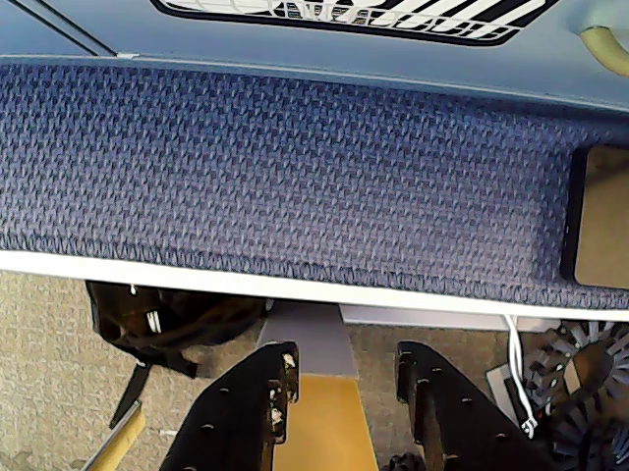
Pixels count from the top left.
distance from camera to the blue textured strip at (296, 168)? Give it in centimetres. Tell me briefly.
It's 34.5 cm away.
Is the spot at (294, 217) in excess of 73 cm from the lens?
No.
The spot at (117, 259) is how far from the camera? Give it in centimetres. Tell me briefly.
I'd estimate 35.0 cm.
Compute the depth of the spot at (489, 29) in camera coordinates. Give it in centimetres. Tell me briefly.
Close to 23.9 cm.
